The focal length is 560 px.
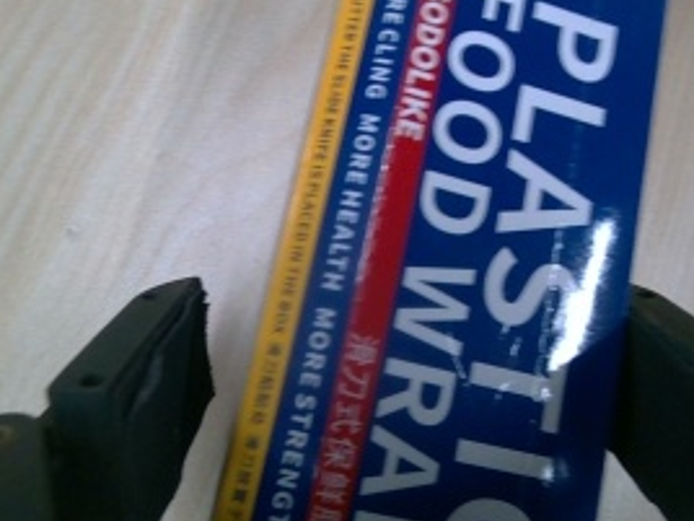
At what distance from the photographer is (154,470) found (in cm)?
7.2

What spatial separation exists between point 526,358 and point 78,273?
0.311 feet

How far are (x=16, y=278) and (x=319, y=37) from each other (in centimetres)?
8.9

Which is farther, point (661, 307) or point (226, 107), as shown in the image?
point (226, 107)

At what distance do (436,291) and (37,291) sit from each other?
0.090 metres

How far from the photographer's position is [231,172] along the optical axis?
13.0 cm

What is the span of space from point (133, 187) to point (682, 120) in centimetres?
13.8

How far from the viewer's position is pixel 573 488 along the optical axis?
75 mm

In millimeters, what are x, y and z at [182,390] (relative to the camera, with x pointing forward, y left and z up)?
(82, 24, -19)

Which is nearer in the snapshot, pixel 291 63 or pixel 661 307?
pixel 661 307

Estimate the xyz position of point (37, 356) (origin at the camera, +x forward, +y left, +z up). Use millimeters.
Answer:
(117, 66, -20)

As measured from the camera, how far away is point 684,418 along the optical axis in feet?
0.218

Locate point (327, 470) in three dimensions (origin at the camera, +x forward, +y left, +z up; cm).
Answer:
(7.0, 0.2, -2.6)

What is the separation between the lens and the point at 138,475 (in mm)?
67

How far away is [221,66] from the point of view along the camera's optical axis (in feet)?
0.439

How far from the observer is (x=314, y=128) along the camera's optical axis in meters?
0.081

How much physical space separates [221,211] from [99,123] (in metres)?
0.035

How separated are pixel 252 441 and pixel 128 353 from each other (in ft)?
0.063

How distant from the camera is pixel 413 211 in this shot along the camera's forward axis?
7.7 centimetres

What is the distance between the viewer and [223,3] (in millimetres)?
137
